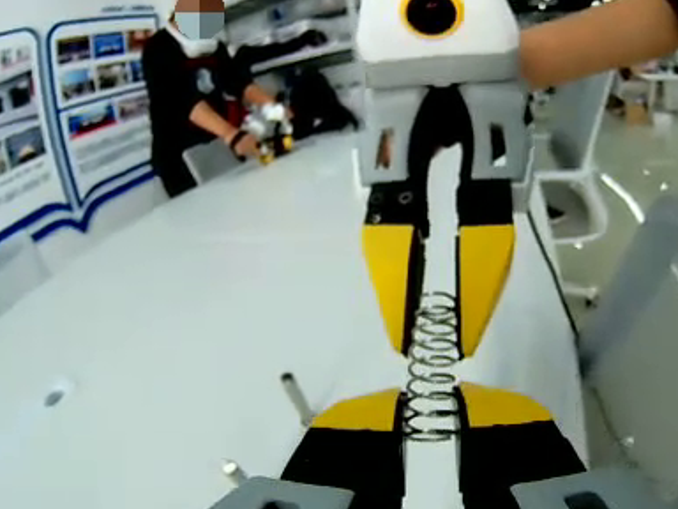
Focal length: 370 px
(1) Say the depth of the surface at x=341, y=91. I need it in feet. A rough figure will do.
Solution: 8 ft
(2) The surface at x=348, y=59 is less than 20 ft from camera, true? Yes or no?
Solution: Yes
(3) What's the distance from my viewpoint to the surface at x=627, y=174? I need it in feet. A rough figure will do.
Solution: 7 ft
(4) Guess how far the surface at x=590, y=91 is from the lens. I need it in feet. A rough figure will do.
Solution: 3 ft
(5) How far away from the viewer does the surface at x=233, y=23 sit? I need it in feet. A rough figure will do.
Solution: 9 ft
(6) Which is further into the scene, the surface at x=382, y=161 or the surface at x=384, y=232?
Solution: The surface at x=382, y=161
